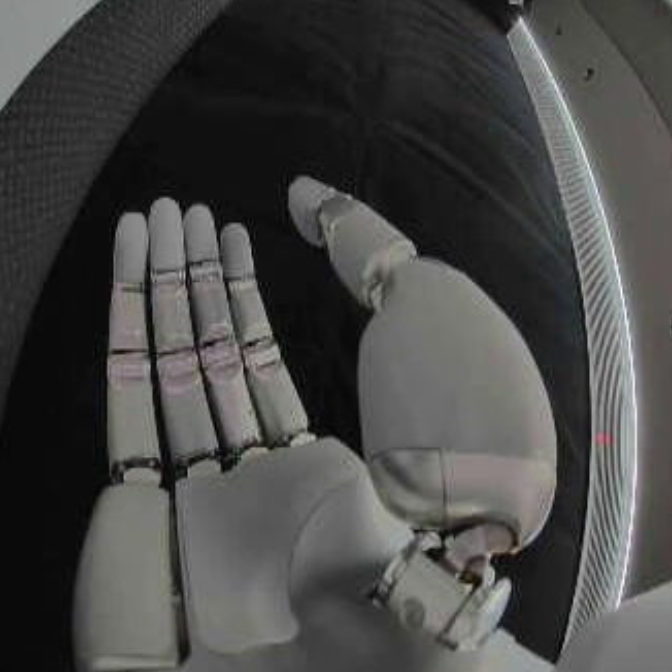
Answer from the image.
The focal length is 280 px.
Q1. For the log: distance between the surface at (477, 42) and the surface at (450, 114)? Answer in cm. Just the number.
A1. 99.8

Q2. For the log: distance between the surface at (431, 149) and the surface at (392, 188)? Answer in cm. Just the number.
A2. 27.2

Q3. For the log: distance between the surface at (427, 186) and the surface at (114, 112)? Answer in cm. Just the number.
A3. 86.8

Q4. What is the depth value of the surface at (407, 124)? Answer in cm. Just the number.
A4. 84.0

